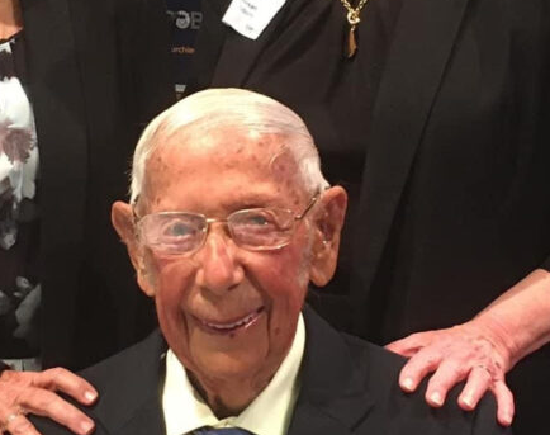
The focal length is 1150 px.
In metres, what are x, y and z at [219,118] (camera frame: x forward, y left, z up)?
(1.24, 0.06, 0.11)

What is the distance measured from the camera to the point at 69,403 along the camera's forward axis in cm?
133

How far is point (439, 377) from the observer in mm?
1330

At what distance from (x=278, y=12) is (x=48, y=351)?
57cm

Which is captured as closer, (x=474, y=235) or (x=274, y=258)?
(x=274, y=258)

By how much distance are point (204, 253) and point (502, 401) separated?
1.30ft

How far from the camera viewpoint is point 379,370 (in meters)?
1.35

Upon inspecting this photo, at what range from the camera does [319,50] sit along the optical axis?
1601mm

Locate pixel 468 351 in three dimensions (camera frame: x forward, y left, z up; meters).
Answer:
(1.39, -0.23, -0.16)

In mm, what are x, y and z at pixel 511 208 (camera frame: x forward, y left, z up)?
(1539, -313, 13)

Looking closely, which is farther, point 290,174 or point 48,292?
point 48,292

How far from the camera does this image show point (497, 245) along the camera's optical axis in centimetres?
155

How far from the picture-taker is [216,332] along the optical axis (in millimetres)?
1251

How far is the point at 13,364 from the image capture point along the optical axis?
1501 mm

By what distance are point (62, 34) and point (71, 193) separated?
21 cm

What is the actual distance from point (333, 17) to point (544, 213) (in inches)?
15.5

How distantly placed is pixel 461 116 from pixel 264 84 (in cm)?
30

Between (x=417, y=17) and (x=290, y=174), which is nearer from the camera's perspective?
(x=290, y=174)

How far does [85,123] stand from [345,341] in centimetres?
44

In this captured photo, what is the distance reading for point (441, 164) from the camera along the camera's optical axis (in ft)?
4.89

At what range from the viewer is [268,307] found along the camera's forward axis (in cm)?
126
